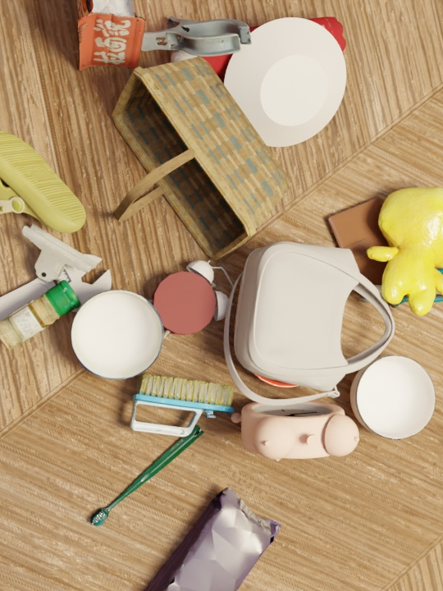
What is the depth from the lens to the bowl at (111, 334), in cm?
97.9
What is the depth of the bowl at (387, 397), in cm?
103.4
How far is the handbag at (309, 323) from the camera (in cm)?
98.6
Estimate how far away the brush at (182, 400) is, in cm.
99.3
